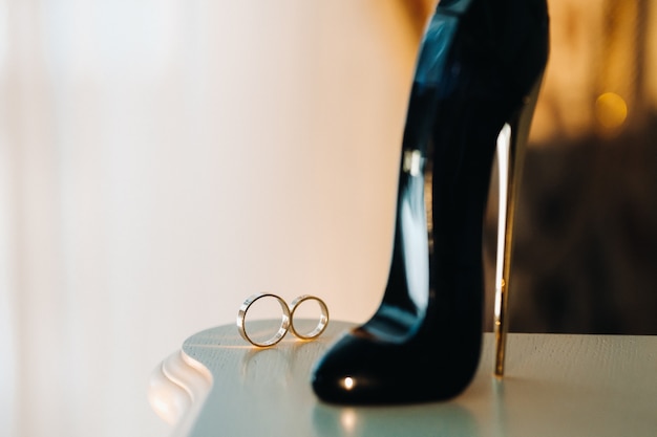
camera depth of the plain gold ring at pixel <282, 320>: 446 millimetres
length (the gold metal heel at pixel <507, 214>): 109 millimetres
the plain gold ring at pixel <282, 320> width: 21 millimetres
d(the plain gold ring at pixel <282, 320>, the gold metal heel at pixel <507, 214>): 102 millimetres
